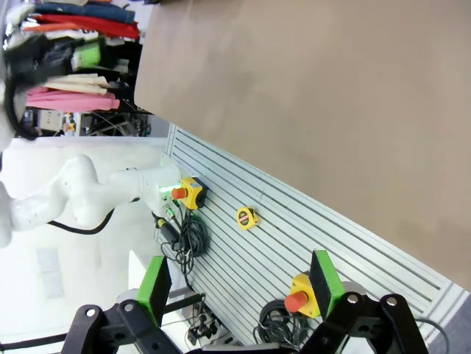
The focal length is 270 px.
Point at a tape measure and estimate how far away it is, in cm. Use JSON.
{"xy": [247, 219], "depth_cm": 70.1}
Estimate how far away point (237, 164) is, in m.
0.75
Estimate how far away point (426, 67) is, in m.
0.26
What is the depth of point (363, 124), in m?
0.35
